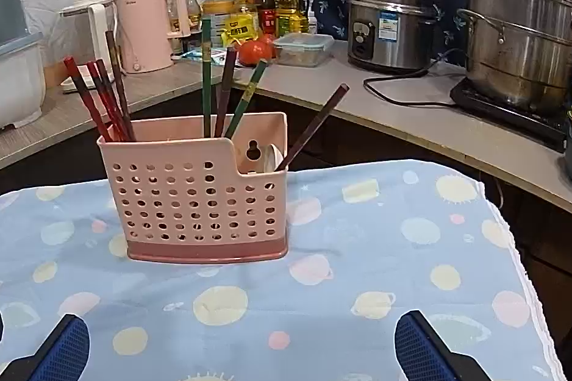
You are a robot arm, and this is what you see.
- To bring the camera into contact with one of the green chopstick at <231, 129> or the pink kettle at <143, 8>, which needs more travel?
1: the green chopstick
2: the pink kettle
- 2: the pink kettle
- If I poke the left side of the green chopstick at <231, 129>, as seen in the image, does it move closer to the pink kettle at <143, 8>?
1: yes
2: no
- 2: no
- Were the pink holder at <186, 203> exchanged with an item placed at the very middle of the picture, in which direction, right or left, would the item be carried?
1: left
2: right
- 1: left
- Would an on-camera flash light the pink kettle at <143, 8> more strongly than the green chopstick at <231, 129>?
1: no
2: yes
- 1: no
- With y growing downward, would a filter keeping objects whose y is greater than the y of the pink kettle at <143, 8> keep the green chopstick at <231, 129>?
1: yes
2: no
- 1: yes
